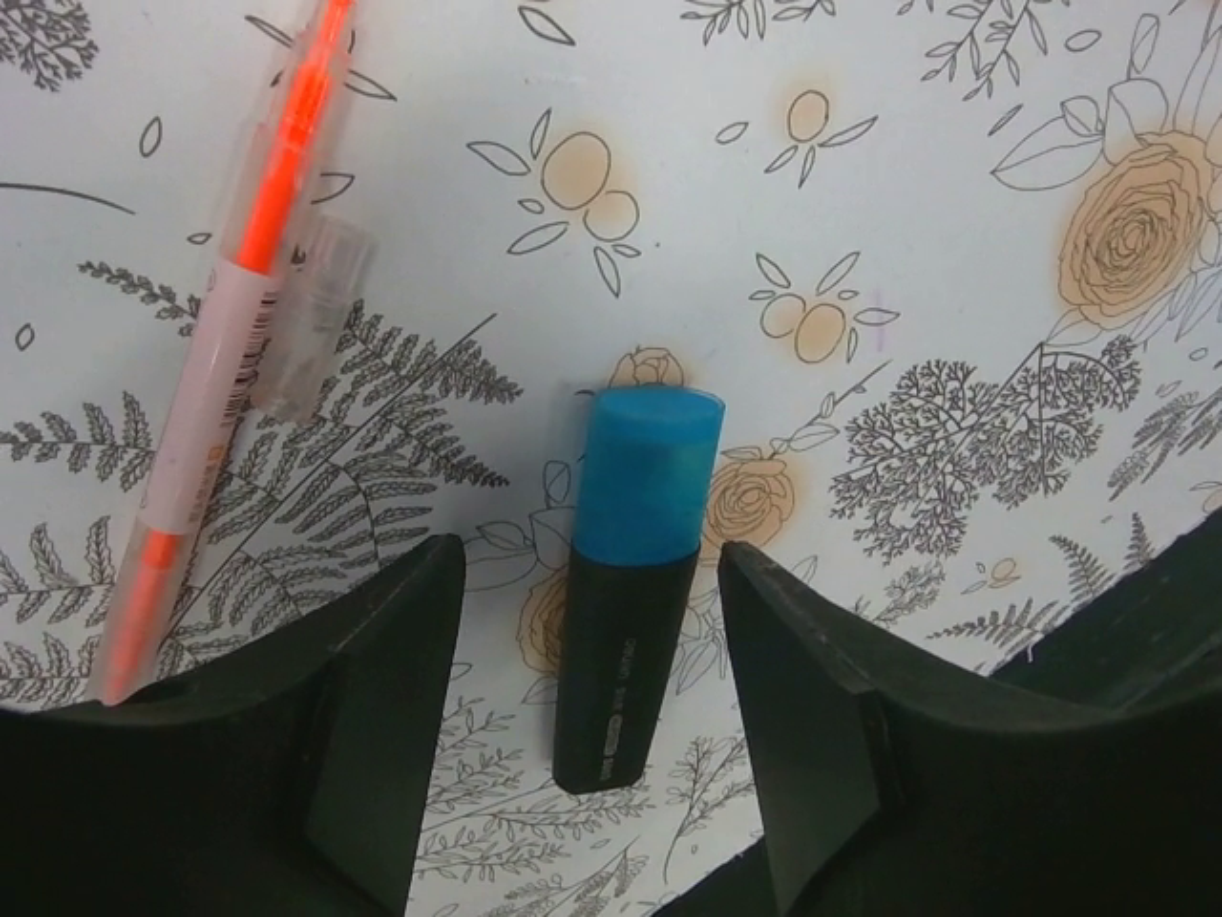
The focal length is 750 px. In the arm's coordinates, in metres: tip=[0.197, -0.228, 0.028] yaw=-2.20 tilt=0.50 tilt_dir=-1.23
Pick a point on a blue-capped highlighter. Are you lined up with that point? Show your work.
Blue-capped highlighter: at (644, 480)
Where the gripper would land: (589, 555)
Error right in the picture ≈ 0.010 m
Error up in the picture ≈ 0.017 m
Picture right, in the arm's axes = (cos(yaw), sin(yaw)) = (cos(-2.20), sin(-2.20)) = (-0.589, -0.808)
Picture up, in the arm's axes = (-sin(yaw), cos(yaw)) = (0.808, -0.589)
Move = error right × picture right + error up × picture up = 0.010 × (-0.589, -0.808) + 0.017 × (0.808, -0.589) = (0.008, -0.018) m
Target = tip + move = (0.197, -0.228) + (0.008, -0.018) = (0.205, -0.246) m
Distance to move = √(0.008² + (-0.018)²) = 0.01970 m
Lined up (within 0.02 m)? 0.01970 < 0.02, so yes
